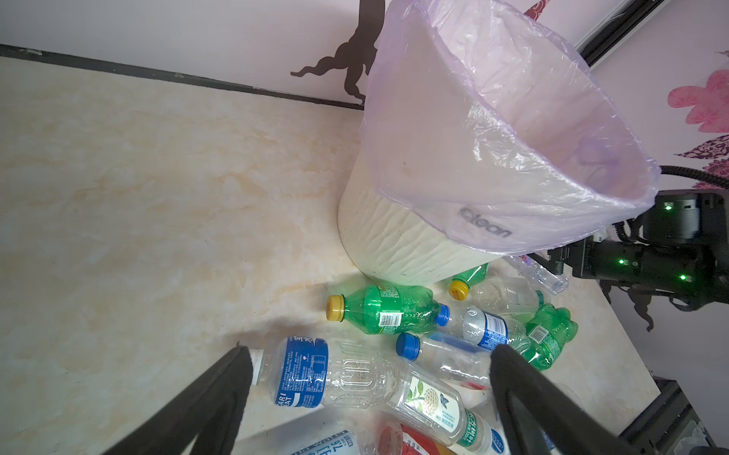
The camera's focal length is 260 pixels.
**Question:** How far away does the point at x=167, y=363 sit from the point where this was shot in mm? Just the number.
**Answer:** 272

**Question:** Can you tell how far the point at x=669, y=286 is from the camera in mm? Just the number.
**Answer:** 331

**Question:** distance from the point at x=167, y=363 to the point at x=491, y=344 in mm? Just the number.
**Answer:** 418

